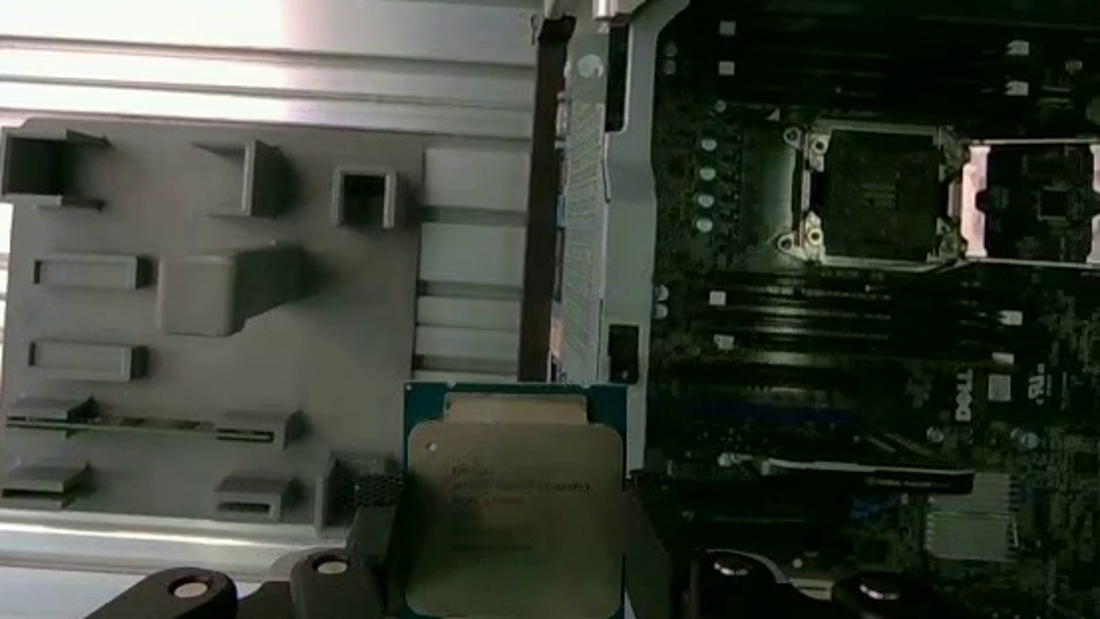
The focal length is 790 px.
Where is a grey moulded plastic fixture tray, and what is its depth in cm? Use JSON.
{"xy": [213, 279], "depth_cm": 28.0}
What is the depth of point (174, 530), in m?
0.421
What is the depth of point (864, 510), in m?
0.396
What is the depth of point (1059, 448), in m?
0.401
